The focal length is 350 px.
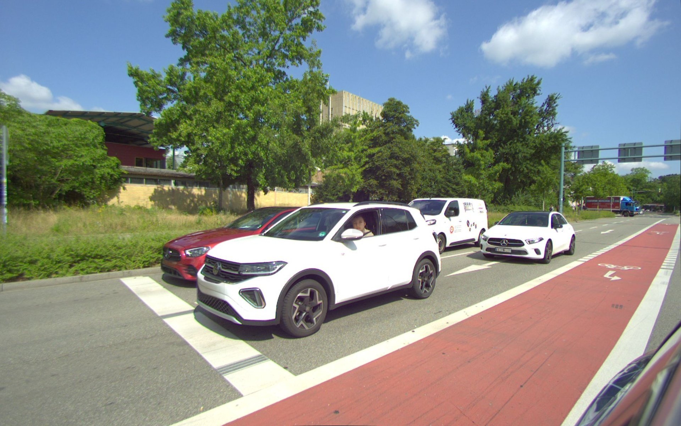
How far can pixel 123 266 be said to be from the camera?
25.2 ft

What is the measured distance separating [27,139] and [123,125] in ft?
115

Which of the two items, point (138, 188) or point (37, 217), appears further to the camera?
point (138, 188)

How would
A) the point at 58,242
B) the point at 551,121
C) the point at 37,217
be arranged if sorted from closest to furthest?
the point at 58,242
the point at 37,217
the point at 551,121

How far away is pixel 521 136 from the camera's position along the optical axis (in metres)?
45.0

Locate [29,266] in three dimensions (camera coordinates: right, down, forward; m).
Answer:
(-5.81, 1.04, 6.67)

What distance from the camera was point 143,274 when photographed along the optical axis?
7511mm

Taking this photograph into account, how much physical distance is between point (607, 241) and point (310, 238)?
55.2 ft

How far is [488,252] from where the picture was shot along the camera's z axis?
10442 mm

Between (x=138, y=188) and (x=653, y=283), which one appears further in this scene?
(x=138, y=188)

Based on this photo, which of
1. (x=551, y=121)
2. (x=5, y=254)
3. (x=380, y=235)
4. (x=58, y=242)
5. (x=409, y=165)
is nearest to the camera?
(x=380, y=235)

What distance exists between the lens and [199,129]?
17.4 m

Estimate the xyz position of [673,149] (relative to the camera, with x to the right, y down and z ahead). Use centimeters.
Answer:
(2995, -503, 3130)

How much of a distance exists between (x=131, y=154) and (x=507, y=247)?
4970 centimetres

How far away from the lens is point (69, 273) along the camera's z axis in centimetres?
703

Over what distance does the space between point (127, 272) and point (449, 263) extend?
7730 millimetres

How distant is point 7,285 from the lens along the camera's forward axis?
6265 millimetres

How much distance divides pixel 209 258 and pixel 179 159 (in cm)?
1581

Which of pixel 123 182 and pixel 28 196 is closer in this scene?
pixel 28 196

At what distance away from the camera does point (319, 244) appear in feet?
14.4

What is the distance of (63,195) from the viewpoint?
22.2 m

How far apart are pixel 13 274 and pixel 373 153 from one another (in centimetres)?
2974

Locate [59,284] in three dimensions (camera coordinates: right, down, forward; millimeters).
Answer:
(-5219, 1367, 6633)
